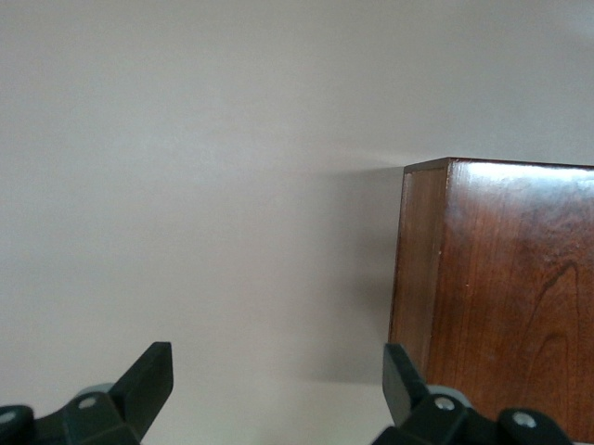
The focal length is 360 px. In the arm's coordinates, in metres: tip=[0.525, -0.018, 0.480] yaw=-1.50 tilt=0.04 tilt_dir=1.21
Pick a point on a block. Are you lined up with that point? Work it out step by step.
Block: pixel (494, 303)
Where the gripper would land: (305, 242)
Offset right in the picture ≈ 0.235 m
Offset up in the picture ≈ -0.054 m
Picture right, in the arm's axes = (cos(yaw), sin(yaw)) = (cos(-1.50), sin(-1.50)) = (0.071, -0.997)
Picture up, in the arm's axes = (-sin(yaw), cos(yaw)) = (0.997, 0.071)
Move = offset right × picture right + offset up × picture up = 0.235 × (0.071, -0.997) + (-0.054) × (0.997, 0.071) = (-0.037, -0.238) m
Target = tip + move = (0.525, -0.018) + (-0.037, -0.238) = (0.488, -0.256) m
Length of the move = √((-0.037)² + (-0.238)²) = 0.241 m
Lined up (within 0.02 m)? 0.241 ≥ 0.02, so no
